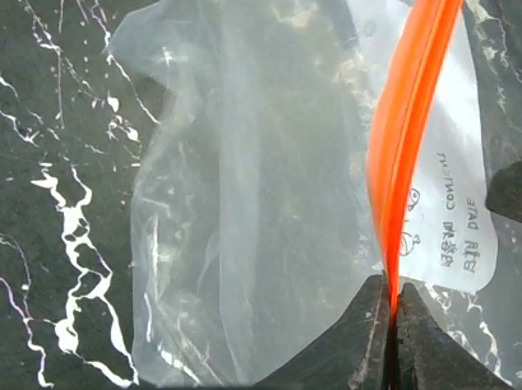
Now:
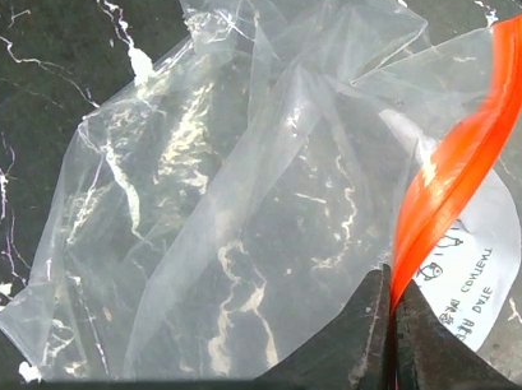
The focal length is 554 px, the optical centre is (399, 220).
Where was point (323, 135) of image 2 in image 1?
[167, 149]
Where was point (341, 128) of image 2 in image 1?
[184, 143]
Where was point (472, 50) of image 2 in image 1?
[300, 85]
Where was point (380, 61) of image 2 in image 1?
[221, 88]
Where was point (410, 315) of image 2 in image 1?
on the gripper
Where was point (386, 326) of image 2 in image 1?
on the gripper
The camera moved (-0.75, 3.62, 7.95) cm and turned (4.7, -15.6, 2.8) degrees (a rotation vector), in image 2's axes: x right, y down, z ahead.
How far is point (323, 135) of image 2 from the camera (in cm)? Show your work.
In image 1: (167, 149)
Lens distortion: small
With the camera's turn undone = (167, 149) rotated by (-4.7, 15.6, -2.8) degrees = (329, 205)
Shift in y = 205 - 135 = 70 px
Pixels from centre = 205 - 220 = -15 px
Depth = (focal length · move down - pixels from centre · move ahead) / shift = (554 · 3.62 - (-15) · 7.95) / 70 = (2005.48 - (-119.25)) / 70 = 2124.73 / 70 = 30.4 cm
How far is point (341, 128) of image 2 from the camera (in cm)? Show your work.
In image 1: (184, 143)
Lens distortion: small
With the camera's turn undone = (184, 143) rotated by (-4.7, 15.6, -2.8) degrees = (343, 199)
Shift in y = 199 - 128 = 71 px
Pixels from centre = 199 - 220 = -21 px
Depth = (focal length · move down - pixels from centre · move ahead) / shift = (554 · 3.62 - (-21) · 7.95) / 71 = (2005.48 - (-166.95)) / 71 = 2172.43 / 71 = 30.6 cm
